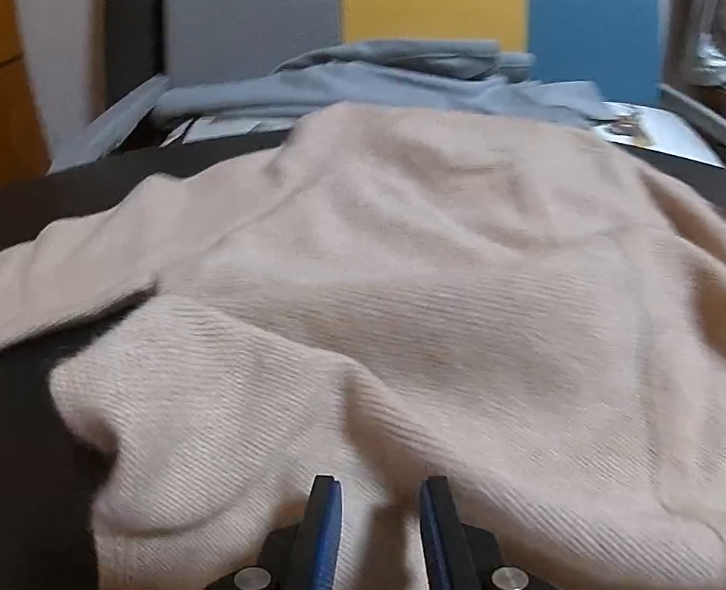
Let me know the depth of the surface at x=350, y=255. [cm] 24.6
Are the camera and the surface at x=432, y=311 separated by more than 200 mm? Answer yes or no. No
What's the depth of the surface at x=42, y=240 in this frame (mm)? 300
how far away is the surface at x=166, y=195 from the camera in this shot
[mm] 320
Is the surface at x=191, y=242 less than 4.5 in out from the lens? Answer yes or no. No
